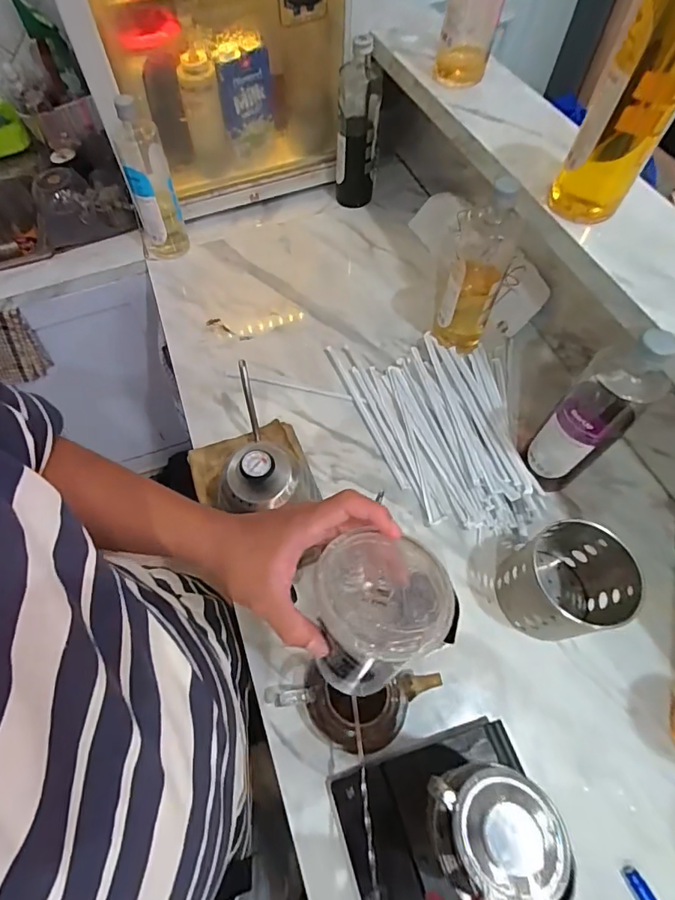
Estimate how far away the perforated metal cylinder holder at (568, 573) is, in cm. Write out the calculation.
Edge pixels: (494, 582), (642, 582)
True size ~ 16.0 cm
Size in the image = 642 - 494 = 148 px
Focal length ~ 480 px
Distance from the camera = focal length * true size / size in the image = 480 * 16.0 / 148 = 51.9 cm
